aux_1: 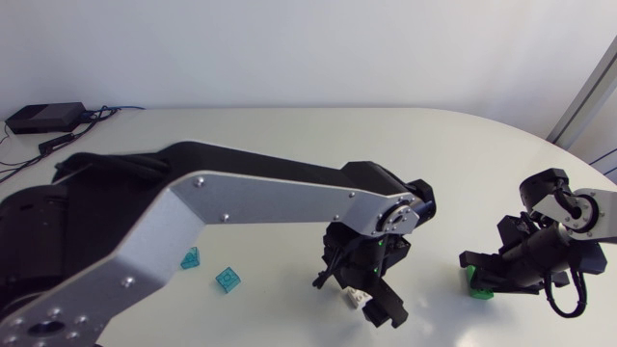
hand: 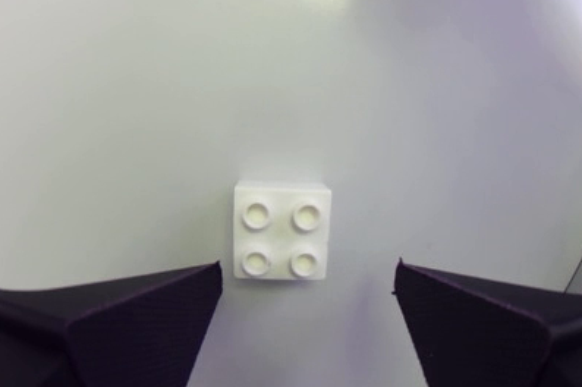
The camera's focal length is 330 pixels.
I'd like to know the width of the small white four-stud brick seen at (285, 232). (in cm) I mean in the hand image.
3.5
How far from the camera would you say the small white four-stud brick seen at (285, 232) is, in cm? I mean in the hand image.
12.3
